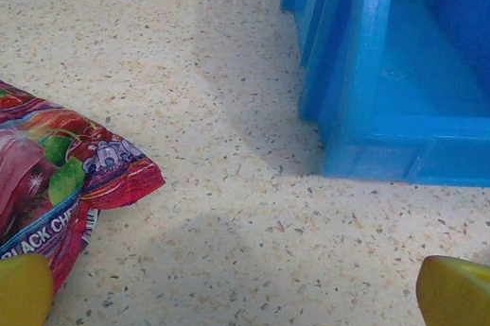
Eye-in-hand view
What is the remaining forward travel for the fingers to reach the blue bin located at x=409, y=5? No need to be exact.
0.30 meters

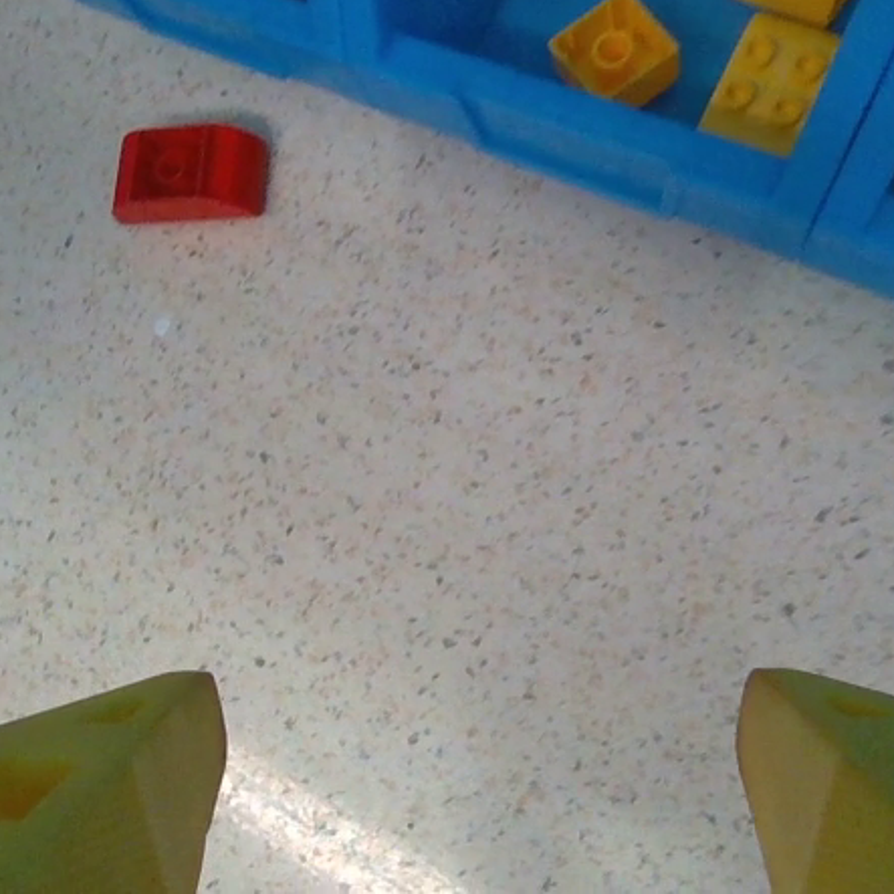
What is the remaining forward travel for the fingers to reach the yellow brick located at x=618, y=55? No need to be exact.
0.23 meters

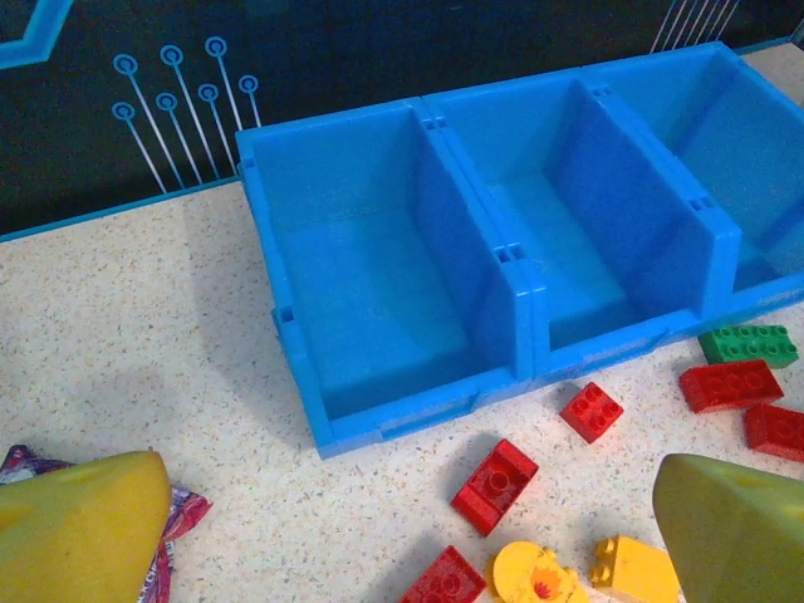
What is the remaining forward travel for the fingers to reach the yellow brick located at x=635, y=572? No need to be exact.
0.12 meters

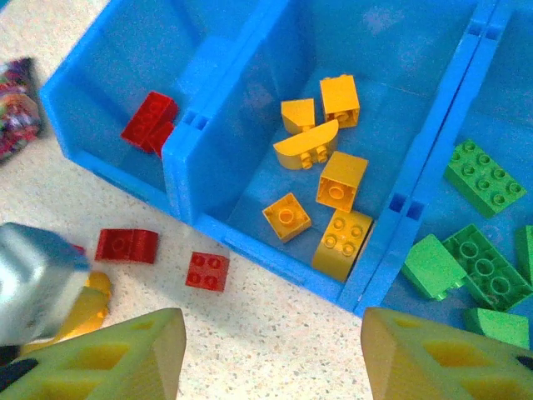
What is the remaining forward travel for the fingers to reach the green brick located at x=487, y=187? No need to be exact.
0.18 meters

